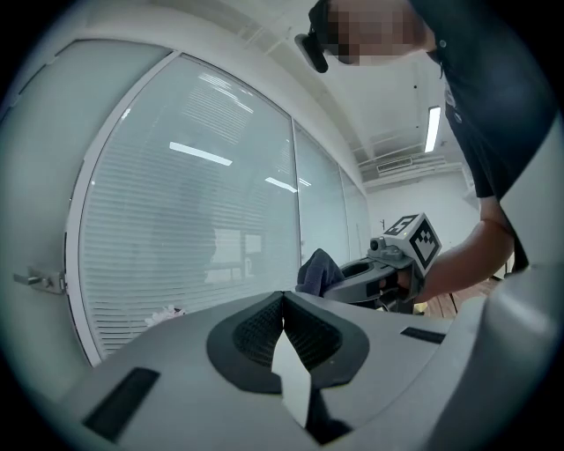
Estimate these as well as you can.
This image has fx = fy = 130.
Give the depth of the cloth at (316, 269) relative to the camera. 15.8 centimetres.
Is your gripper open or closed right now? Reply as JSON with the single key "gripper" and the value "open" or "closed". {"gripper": "closed"}
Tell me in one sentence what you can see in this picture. A person in a dark short-sleeved top holds a grey device with a black-and-white patterned cube in a bright room with glass partitions and blinds, with your black gripper fingers in the foreground.
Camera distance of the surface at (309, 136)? 124.9 centimetres.
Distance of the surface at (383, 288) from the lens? 13.2 centimetres.
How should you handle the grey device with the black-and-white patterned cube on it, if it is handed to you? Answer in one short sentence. Grip its grey body gently and avoid knocking or covering the patterned cube.
